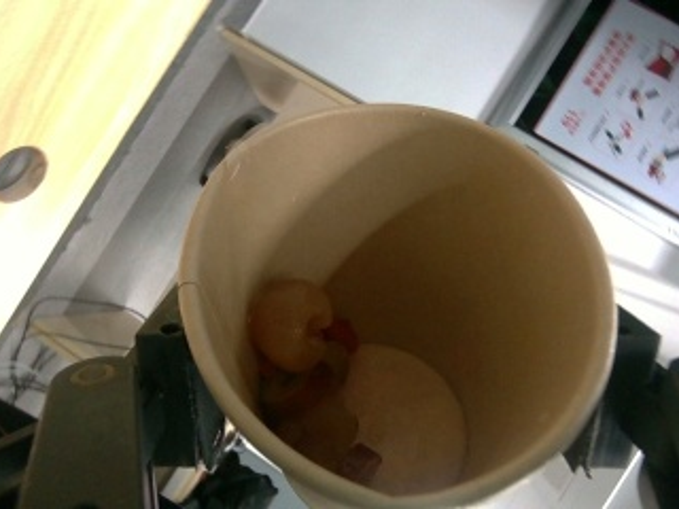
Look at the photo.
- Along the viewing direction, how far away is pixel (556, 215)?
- 8.6 centimetres
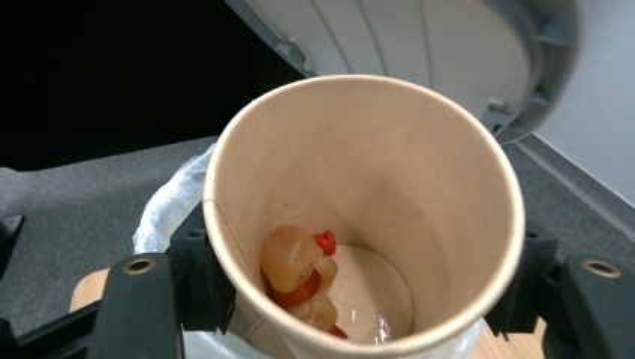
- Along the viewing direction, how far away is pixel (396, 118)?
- 10.3 centimetres
